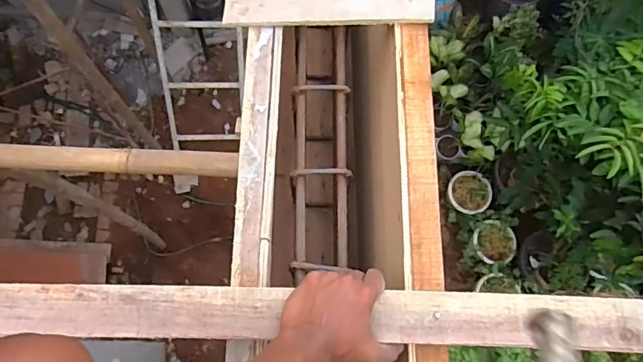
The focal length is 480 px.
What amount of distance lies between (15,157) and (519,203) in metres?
2.438

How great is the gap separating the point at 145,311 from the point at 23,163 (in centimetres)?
83.8

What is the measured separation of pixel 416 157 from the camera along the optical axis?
0.657 m

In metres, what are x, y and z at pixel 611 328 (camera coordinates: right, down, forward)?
(0.335, 0.169, 0.579)

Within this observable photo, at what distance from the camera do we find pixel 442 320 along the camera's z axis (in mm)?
573

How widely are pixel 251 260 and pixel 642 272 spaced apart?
2246 mm

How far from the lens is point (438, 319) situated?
0.573m

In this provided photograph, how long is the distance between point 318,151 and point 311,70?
0.180 meters

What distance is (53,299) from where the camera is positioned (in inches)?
21.97

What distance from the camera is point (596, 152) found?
6.176ft

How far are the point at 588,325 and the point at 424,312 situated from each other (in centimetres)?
19.0

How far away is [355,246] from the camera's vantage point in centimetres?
109.9

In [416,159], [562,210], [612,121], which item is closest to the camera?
[416,159]

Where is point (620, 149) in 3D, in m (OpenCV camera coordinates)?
(1.064, -0.115, 1.752)

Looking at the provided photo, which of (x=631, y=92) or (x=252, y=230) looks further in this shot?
(x=631, y=92)

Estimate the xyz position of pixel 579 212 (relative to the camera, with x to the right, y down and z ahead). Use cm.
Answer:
(119.4, 14.0, 229.4)

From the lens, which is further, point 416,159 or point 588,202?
point 588,202

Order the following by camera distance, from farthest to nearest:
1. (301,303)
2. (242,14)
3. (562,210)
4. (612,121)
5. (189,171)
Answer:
(562,210), (612,121), (189,171), (242,14), (301,303)

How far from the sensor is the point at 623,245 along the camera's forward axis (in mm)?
2344

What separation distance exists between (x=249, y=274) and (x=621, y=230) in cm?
219.6

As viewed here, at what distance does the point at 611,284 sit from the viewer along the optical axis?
2374 millimetres

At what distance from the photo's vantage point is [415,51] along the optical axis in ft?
2.276

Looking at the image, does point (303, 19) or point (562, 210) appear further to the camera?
point (562, 210)
